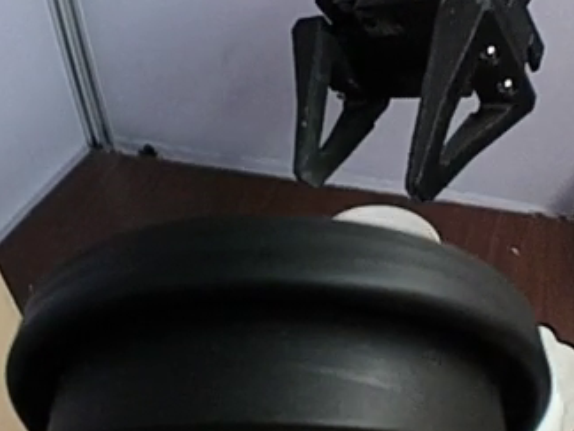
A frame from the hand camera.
### What depth would a depth sensor at the camera report for point (62, 242)?
about 27.2 inches

### How far is point (449, 392) located from point (461, 7)?
about 7.4 inches

### How far from the camera would you say point (307, 41) is?
about 10.6 inches

